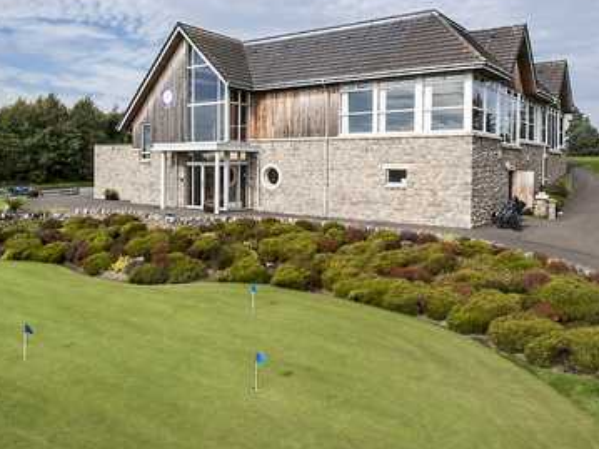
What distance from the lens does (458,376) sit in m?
9.28

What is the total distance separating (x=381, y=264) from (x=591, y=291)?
507 cm

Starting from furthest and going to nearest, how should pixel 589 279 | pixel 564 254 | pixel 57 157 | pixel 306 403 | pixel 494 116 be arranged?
pixel 57 157 > pixel 494 116 > pixel 564 254 > pixel 589 279 > pixel 306 403

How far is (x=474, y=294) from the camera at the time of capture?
13072 millimetres

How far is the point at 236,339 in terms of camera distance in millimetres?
10426

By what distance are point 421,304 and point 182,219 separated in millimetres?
13650

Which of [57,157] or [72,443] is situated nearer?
[72,443]

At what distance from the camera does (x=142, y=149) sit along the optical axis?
109 feet

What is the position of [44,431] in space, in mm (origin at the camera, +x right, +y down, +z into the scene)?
(-3114, 2520, 6691)

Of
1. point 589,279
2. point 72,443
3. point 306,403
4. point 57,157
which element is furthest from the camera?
point 57,157

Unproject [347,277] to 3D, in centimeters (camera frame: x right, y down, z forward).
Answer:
(124, 139, 1497)

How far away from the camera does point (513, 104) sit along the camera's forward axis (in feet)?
91.3

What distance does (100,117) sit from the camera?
7057 centimetres

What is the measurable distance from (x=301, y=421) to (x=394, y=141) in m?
18.6

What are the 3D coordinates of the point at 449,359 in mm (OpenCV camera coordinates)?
(2586, 2347, 10083)

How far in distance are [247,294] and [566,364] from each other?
23.6ft

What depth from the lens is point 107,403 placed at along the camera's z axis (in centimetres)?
749

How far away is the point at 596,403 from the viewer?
28.6 ft

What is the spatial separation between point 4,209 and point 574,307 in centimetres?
2574

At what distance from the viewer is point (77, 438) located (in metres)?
6.54

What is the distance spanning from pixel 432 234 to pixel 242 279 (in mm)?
7119

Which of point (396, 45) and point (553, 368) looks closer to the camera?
point (553, 368)

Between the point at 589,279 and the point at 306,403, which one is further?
the point at 589,279
